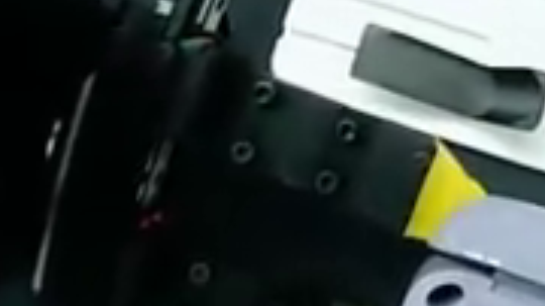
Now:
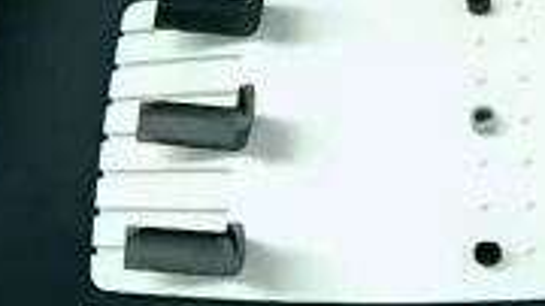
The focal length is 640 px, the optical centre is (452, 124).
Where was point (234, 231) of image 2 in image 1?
[537, 77]
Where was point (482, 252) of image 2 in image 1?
out of view
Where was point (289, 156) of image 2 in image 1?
out of view
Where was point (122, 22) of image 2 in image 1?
out of view
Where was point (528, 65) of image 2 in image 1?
out of view
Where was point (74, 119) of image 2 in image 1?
out of view
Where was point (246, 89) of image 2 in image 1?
out of view
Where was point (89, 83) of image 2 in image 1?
out of view
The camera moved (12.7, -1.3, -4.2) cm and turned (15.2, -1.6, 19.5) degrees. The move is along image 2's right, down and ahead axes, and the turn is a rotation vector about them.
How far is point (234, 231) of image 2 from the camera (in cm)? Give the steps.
In image 1: (537, 77)
Lens distortion: too large to triangulate
Depth ≈ 25.0 cm
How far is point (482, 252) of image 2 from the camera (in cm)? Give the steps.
In image 1: out of view, so can't triangulate
Depth ≈ 26.8 cm
